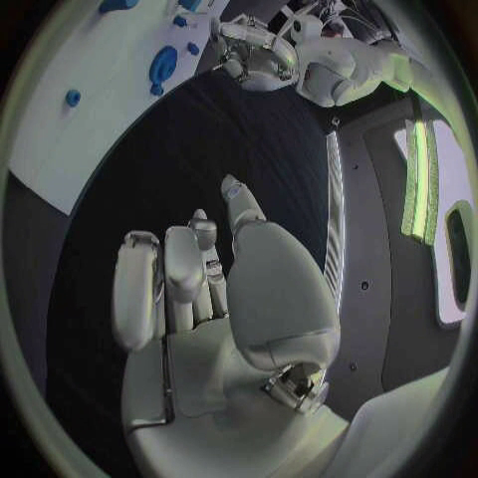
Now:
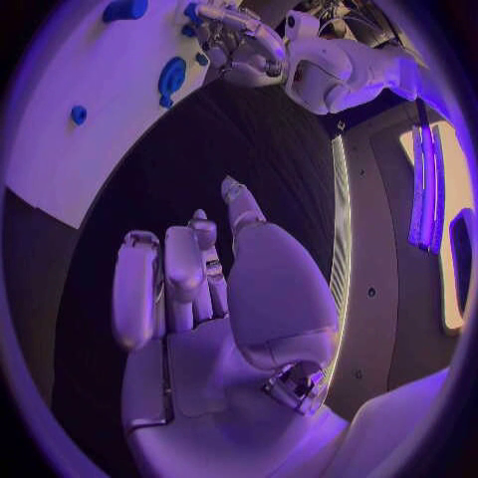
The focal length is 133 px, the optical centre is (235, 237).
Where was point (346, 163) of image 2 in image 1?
[339, 158]
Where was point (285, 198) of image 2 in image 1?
[278, 191]
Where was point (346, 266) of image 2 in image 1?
[338, 262]
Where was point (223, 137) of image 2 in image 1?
[216, 129]
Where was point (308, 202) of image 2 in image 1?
[301, 195]
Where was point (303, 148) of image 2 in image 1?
[296, 142]
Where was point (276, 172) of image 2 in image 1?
[269, 165]
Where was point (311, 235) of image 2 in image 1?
[304, 228]
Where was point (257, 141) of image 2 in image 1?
[250, 134]
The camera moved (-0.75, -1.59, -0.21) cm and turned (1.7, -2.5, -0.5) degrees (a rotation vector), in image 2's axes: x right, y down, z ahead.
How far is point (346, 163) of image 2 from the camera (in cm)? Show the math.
Same point in image 1: (339, 158)
Lens distortion: too large to triangulate
Estimated depth ~ 152.2 cm
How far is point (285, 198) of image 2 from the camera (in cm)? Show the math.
Same point in image 1: (278, 191)
Lens distortion: too large to triangulate
Estimated depth ~ 93.0 cm
